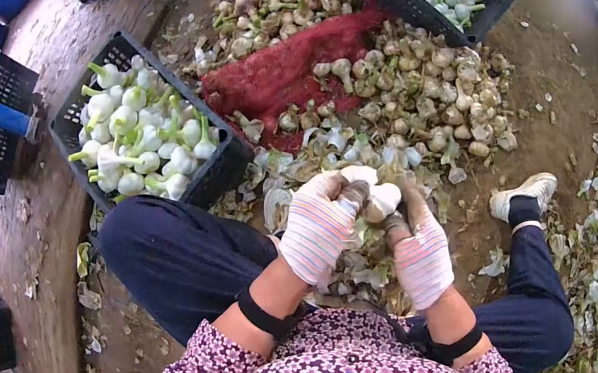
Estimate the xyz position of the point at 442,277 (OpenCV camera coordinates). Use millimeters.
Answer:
(162, 103, 298)

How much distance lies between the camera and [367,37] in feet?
2.41

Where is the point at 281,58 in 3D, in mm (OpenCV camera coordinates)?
(-48, -320, 695)

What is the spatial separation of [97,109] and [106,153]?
0.11 metres

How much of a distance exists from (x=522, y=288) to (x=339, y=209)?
1.462 ft

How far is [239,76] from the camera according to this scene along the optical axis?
72.6cm

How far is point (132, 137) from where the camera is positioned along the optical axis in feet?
1.79

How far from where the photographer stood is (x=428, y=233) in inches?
12.06

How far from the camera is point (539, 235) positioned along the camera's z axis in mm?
508

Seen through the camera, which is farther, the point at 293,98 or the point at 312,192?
the point at 293,98

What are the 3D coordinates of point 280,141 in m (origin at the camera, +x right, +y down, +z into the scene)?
(-0.048, -0.111, 0.736)

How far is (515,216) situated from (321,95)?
1.919 ft

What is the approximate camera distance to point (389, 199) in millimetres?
343

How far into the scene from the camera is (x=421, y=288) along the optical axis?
0.30 metres

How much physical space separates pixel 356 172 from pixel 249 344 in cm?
23.0

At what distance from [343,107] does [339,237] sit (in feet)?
1.69

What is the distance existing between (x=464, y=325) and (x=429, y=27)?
2.359 feet

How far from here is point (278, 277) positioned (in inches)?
12.03

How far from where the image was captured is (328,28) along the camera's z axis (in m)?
0.67
